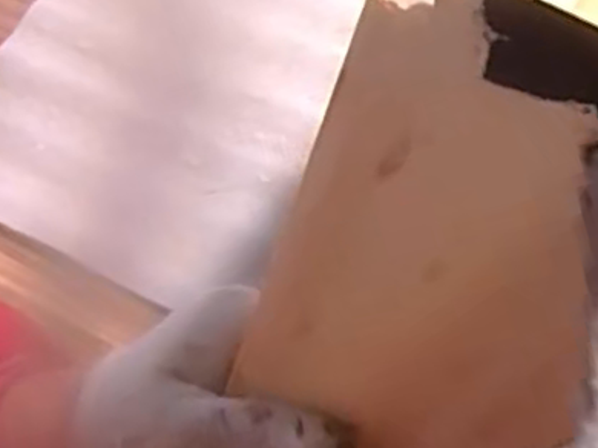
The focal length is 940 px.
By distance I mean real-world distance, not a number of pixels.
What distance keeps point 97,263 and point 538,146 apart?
0.523m

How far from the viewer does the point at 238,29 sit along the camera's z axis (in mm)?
779

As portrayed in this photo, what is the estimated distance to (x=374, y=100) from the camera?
0.210 meters

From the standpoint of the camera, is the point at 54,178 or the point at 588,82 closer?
the point at 588,82

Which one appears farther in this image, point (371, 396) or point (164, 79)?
point (164, 79)

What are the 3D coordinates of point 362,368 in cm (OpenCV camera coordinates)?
(1.8, 4.1, 26.8)

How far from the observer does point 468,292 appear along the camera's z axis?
0.231 metres

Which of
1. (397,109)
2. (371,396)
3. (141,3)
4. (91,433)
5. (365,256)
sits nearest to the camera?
(397,109)

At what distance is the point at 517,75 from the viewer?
0.628ft

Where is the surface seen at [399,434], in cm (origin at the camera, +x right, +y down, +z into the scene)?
(2.8, 6.0, 27.4)

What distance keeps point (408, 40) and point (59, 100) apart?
0.585 metres

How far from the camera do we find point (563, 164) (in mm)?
199

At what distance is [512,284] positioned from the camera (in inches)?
8.81

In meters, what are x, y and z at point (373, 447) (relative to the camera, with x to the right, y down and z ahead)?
(0.022, 0.066, 0.282)

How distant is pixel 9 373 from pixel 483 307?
0.203m

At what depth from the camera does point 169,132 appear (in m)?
0.736

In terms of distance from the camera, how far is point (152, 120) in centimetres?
73.9

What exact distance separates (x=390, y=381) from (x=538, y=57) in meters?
0.110

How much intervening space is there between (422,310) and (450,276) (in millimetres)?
15

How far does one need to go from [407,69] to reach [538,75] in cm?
2.7

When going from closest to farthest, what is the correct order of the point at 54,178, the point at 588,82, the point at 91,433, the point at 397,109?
1. the point at 588,82
2. the point at 397,109
3. the point at 91,433
4. the point at 54,178

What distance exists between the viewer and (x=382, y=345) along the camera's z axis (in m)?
0.258

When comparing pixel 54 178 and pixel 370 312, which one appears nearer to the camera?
pixel 370 312
